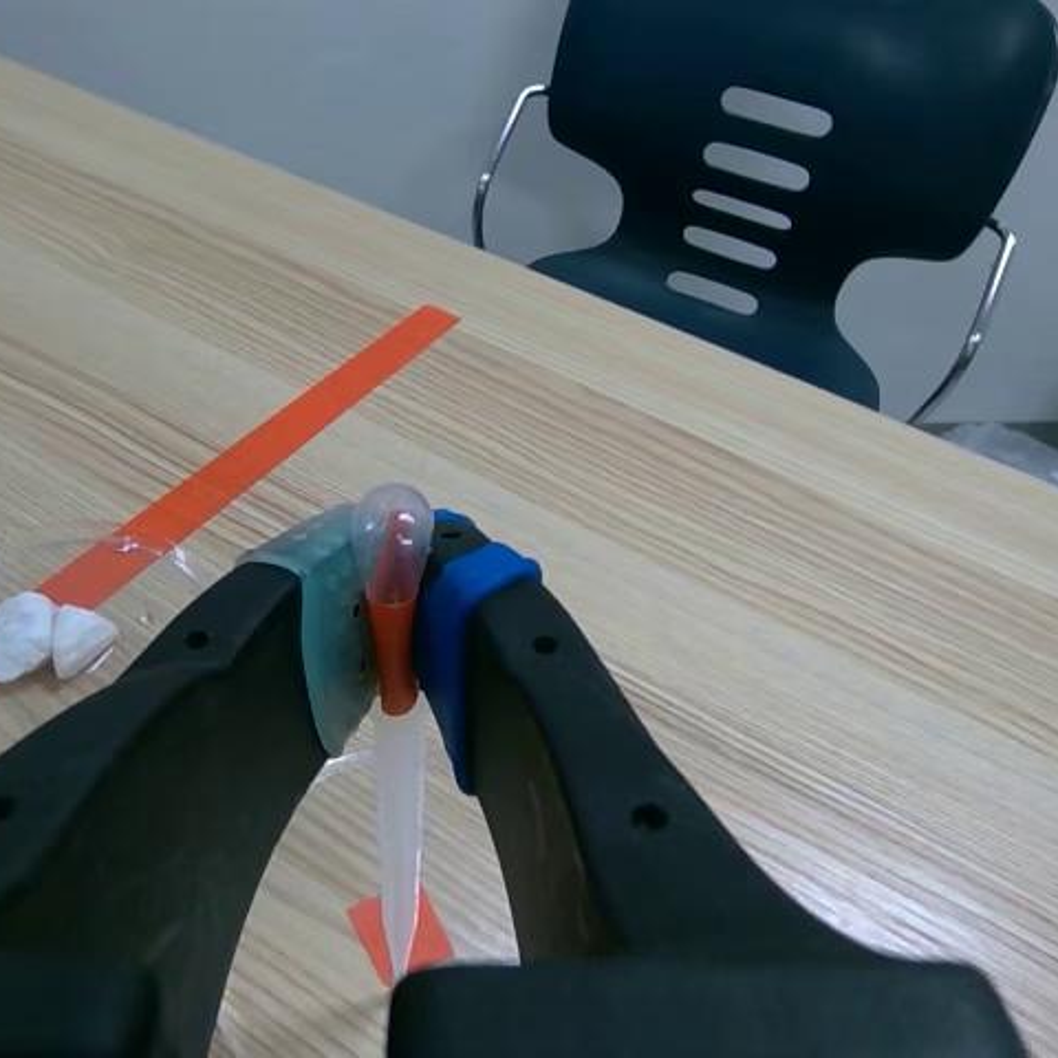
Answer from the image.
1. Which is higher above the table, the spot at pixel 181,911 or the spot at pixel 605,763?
The spot at pixel 605,763.
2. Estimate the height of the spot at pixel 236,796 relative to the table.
About 5.3 in.
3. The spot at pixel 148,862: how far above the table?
About 5.7 in.
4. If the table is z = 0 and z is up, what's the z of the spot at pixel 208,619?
About 5.6 in.
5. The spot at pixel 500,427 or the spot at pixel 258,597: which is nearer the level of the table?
The spot at pixel 500,427.
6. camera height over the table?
About 8.7 in.
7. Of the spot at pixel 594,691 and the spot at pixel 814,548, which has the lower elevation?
The spot at pixel 814,548.
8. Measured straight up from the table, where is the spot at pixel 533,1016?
About 6.8 in.
